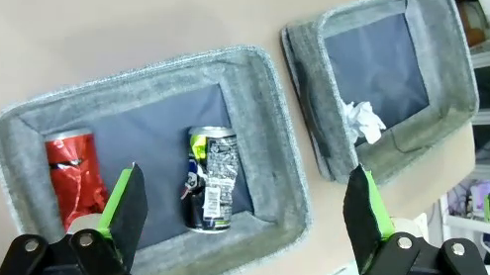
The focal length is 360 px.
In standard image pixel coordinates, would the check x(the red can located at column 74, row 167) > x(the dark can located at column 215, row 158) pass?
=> no
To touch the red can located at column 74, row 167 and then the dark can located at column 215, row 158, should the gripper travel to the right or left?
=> right
